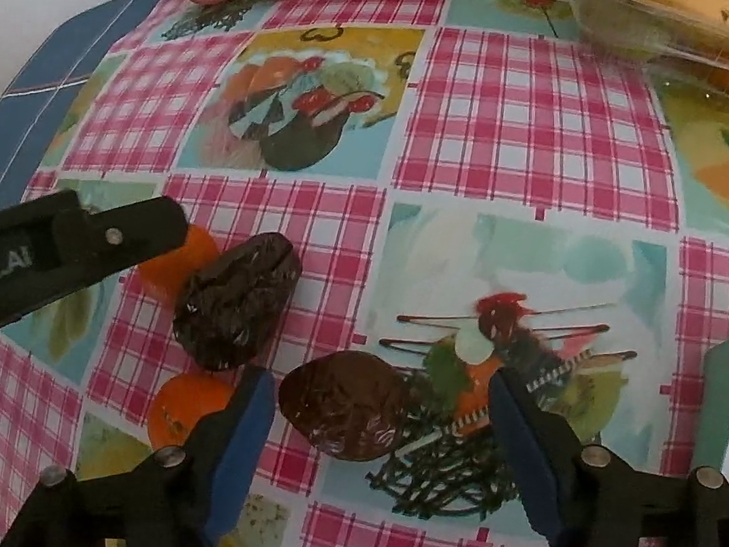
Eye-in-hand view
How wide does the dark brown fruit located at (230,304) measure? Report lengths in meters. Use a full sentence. To grasp the dark brown fruit located at (230,304), the gripper must open about 0.035 m.
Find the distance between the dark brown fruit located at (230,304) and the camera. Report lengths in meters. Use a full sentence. The depth of the dark brown fruit located at (230,304) is 0.136 m.
